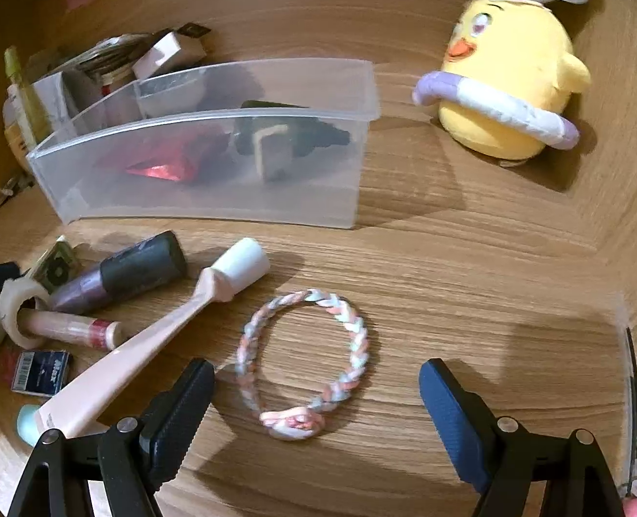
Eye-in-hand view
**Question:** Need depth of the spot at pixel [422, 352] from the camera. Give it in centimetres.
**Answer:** 12.4 centimetres

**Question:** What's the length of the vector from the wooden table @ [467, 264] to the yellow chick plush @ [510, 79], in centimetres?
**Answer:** 15.9 centimetres

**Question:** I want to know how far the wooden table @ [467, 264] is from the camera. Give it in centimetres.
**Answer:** 16.0 centimetres

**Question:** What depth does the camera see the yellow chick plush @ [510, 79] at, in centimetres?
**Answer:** 16.7 centimetres

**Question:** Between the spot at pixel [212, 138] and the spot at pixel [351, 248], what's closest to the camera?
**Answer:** The spot at pixel [212, 138]

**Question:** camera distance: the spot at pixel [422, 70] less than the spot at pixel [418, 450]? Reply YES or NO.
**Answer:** NO

